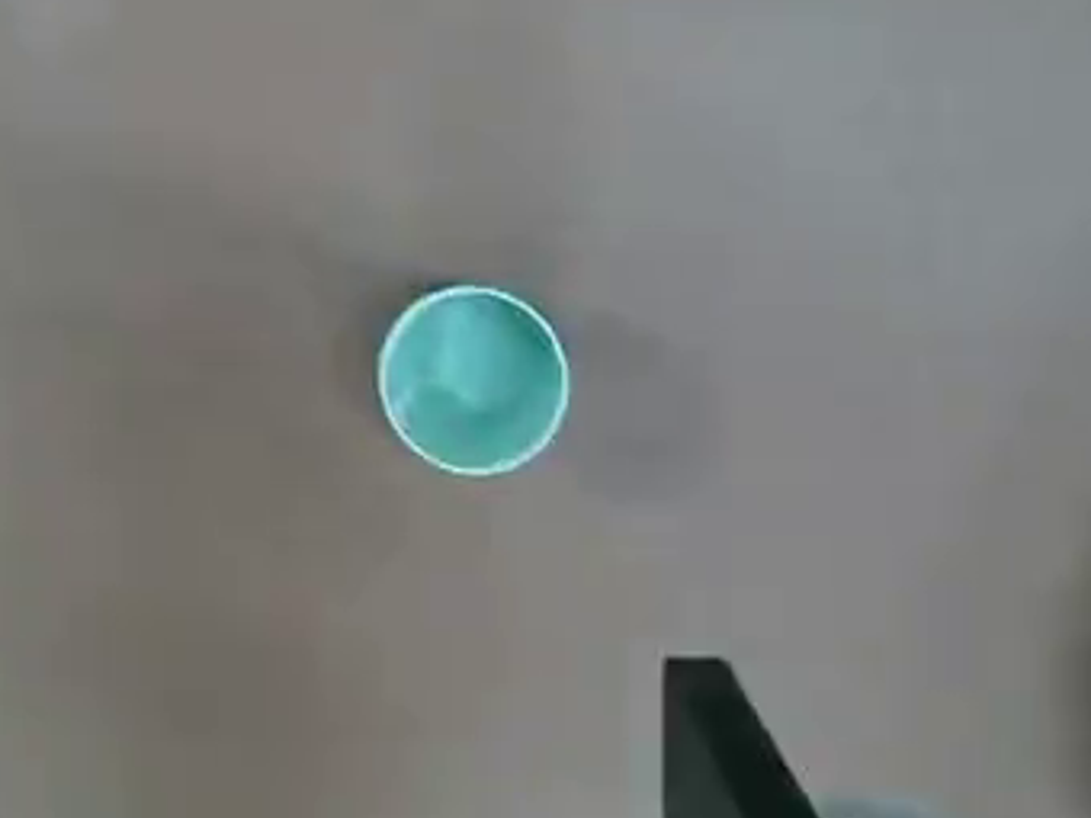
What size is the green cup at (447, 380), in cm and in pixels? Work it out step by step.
Actual size ≈ 8.5 cm
Endpoints: (380, 380), (569, 380)
Size in the image = 569 − 380 = 189 px
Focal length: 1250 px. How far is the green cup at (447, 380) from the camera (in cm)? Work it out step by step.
Distance from the camera = focal length × actual size ÷ size in the image = 1250 × 8.5 ÷ 189 = 56.2 cm
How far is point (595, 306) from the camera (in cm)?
57.8
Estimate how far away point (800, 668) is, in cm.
56.7
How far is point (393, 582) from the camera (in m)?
0.60
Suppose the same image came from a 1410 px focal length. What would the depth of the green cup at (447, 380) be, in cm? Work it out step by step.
Distance from the camera = focal length × actual size ÷ size in the image = 1410 × 8.5 ÷ 189 = 63.4 cm
